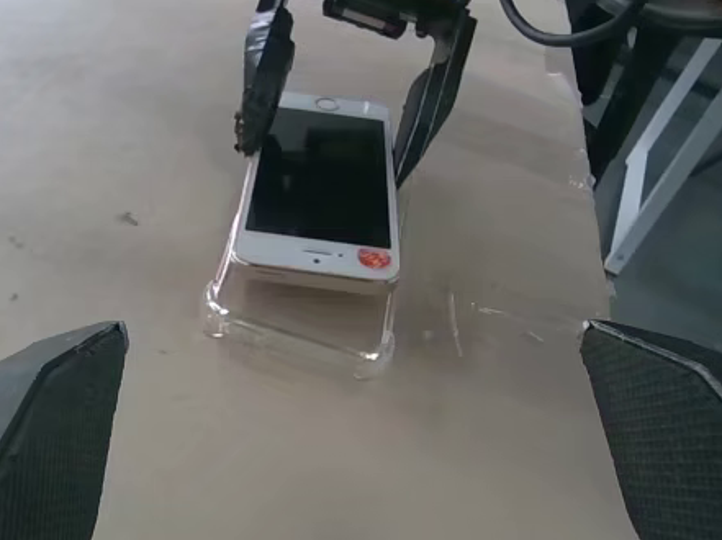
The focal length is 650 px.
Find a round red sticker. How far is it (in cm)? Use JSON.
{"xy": [377, 259], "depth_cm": 21.3}
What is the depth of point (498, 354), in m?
0.214
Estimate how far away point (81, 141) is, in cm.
25.8
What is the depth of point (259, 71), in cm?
23.8
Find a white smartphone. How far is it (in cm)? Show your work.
Position in the image: (318, 226)
Edges: (247, 181), (395, 201)
Size in the image = √((395 - 247)² + (201 - 181)²) = 149 px
Actual size ≈ 5.5 cm
Distance = focal length · actual size / size in the image = 650 · 5.5 / 149 = 24.0 cm
